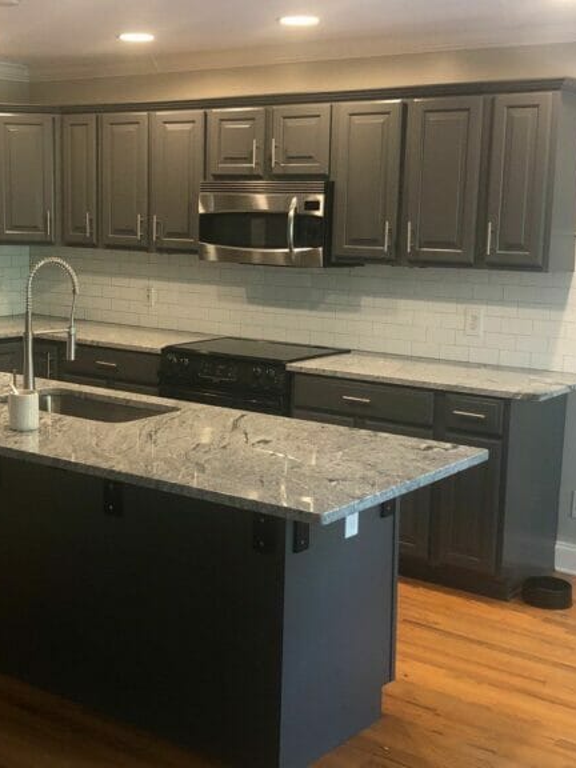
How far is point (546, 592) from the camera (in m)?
4.55
